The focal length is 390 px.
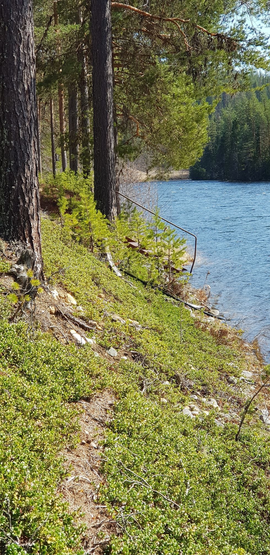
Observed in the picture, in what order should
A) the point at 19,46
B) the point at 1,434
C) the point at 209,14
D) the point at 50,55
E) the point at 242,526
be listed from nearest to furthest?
the point at 1,434 → the point at 242,526 → the point at 19,46 → the point at 209,14 → the point at 50,55

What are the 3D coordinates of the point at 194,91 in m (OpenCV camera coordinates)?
(1.61, -4.98, 10.33)

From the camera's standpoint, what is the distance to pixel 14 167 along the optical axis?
3.93 meters

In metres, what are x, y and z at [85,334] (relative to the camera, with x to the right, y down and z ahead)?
(-0.57, 0.66, 4.46)

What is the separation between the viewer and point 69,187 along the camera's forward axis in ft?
30.4

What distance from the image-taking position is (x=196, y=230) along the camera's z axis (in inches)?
799

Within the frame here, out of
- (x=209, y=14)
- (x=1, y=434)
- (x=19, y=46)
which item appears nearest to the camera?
(x=1, y=434)

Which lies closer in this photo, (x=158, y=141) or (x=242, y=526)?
(x=242, y=526)

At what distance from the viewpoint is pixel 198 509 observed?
9.62 feet

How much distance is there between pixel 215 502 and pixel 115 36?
11.2 m

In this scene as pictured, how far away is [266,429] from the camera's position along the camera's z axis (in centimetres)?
505

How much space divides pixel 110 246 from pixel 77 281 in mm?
2449

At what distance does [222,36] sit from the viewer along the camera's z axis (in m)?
9.22

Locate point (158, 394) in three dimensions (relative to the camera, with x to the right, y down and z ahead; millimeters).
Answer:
(268, 1335, 4379)

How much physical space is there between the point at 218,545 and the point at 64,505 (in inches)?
52.3

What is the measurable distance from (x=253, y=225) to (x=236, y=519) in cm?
1947

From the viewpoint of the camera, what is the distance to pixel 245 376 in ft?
21.4

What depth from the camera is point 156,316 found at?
660 cm

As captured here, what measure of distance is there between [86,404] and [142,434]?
1.83 ft

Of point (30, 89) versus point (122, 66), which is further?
point (122, 66)

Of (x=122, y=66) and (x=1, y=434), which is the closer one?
(x=1, y=434)

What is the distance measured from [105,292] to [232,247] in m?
12.2

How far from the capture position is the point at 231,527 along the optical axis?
305cm
